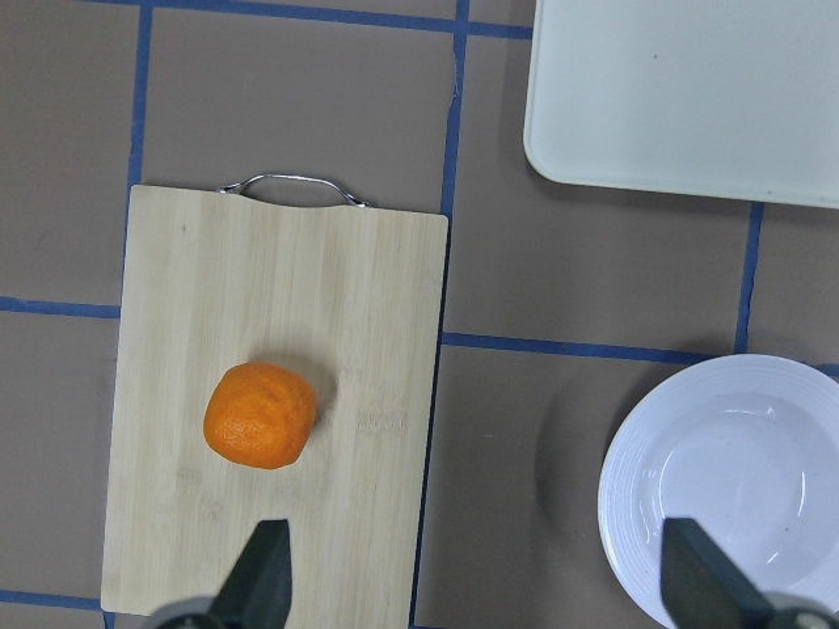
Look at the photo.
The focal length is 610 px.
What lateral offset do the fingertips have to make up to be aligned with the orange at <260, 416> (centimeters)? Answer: 12.3 centimeters left
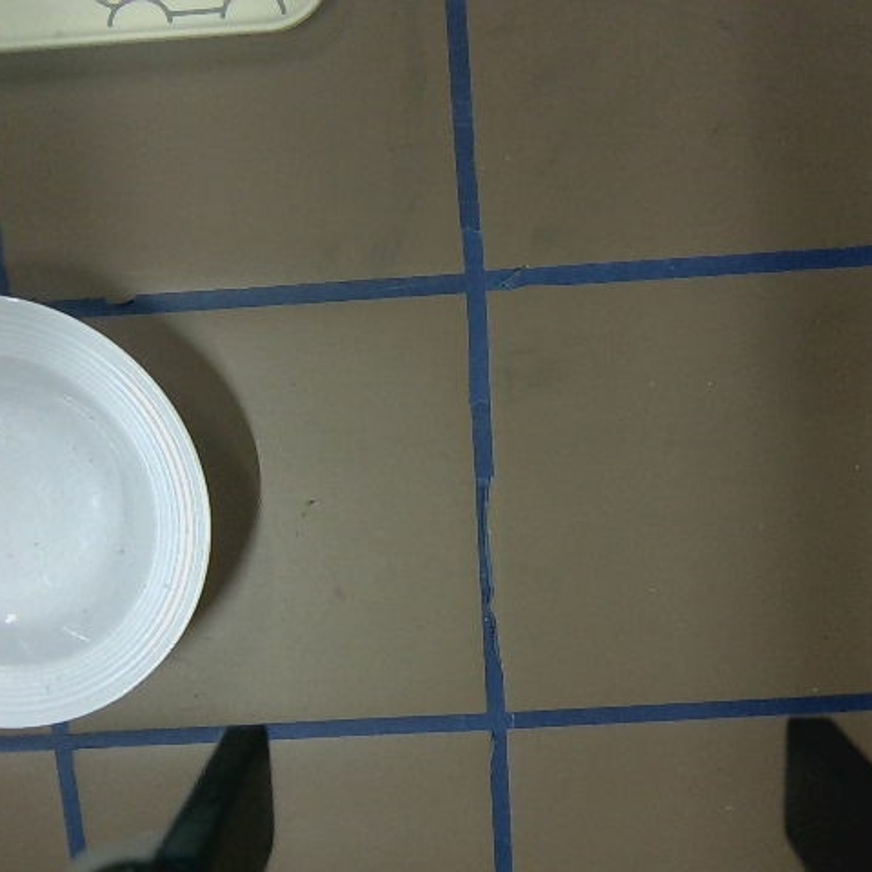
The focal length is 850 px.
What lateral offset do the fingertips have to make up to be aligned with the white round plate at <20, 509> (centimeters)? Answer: 24.7 centimeters left
